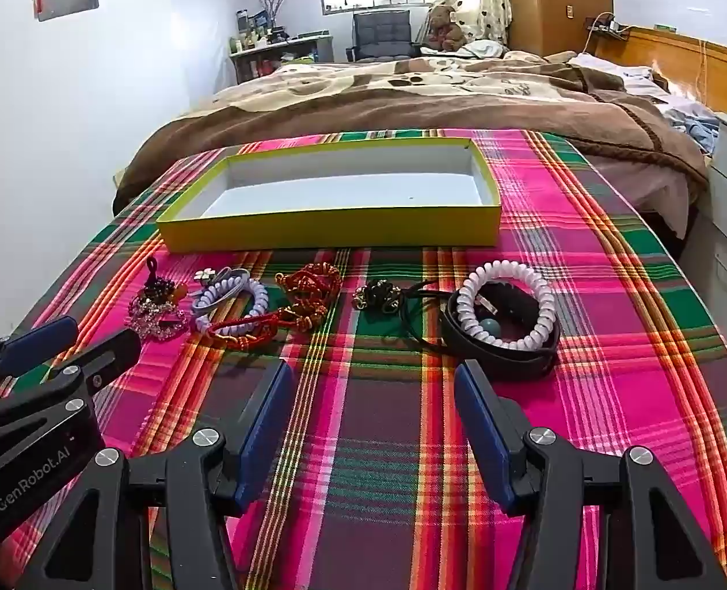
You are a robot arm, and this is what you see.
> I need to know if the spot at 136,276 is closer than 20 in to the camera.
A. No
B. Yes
B.
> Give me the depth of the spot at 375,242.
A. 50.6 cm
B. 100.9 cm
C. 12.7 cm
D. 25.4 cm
D.
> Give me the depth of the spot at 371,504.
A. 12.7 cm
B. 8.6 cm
A.
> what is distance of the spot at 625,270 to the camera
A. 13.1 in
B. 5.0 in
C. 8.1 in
C.
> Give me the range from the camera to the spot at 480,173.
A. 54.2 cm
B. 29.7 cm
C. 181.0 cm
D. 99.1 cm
B.
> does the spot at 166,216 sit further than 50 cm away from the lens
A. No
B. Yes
A.
